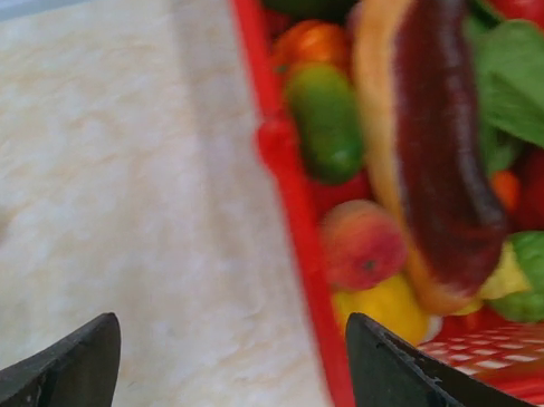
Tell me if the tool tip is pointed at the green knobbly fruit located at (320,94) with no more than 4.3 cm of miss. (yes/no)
No.
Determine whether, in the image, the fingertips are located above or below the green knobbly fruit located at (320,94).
Below.
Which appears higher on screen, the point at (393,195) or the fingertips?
The point at (393,195).
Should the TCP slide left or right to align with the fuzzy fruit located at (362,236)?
Right.
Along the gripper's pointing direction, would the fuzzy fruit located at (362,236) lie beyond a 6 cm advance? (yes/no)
Yes.
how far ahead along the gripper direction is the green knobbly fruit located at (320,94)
8.6 in.
